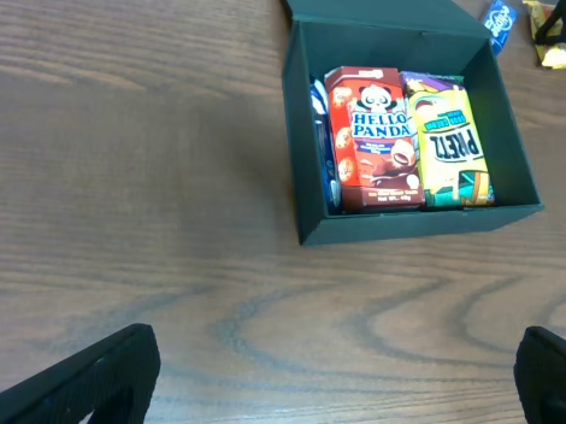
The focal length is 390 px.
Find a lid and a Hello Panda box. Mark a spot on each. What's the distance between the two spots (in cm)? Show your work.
Lid: at (396, 9), depth ≈ 38.7 cm
Hello Panda box: at (372, 129), depth ≈ 35.4 cm
Offset across the image ≈ 13.0 cm
Depth offset = 38.7 - 35.4 = 3.3 cm
Straight-line distance = √(offset across the image² + depth offset²) = √(13.0² + 3.3²) = 13.4 cm
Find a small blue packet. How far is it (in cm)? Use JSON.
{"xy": [501, 16], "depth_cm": 49.0}
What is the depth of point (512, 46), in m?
0.512
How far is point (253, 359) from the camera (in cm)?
31.1
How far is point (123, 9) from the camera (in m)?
0.382
